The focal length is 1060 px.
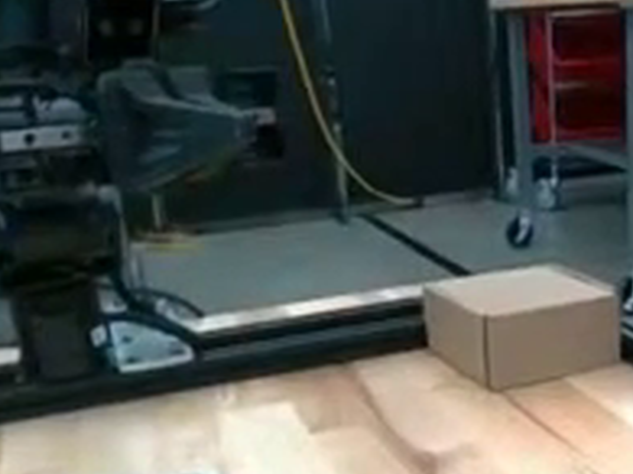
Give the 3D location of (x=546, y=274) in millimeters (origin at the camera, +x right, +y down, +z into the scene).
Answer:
(165, 26, 744)

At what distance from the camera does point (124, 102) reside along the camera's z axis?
578mm

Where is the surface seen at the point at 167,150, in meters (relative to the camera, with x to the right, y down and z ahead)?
(-0.074, -0.043, 0.580)

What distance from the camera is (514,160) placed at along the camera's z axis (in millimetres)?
4486

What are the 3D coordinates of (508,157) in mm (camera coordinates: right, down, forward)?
(827, -340, 4525)

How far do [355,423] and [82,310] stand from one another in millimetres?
205

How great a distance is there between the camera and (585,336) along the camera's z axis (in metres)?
0.687

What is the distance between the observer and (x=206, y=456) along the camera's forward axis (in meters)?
0.614

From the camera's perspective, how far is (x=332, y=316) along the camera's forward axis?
0.793 meters

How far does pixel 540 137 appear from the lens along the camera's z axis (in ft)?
14.165

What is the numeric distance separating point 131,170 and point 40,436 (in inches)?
7.67

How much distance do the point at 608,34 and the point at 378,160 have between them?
1.066 meters

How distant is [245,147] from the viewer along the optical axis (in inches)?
22.06

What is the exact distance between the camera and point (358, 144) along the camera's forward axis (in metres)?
4.427

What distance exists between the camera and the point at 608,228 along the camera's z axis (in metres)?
3.937
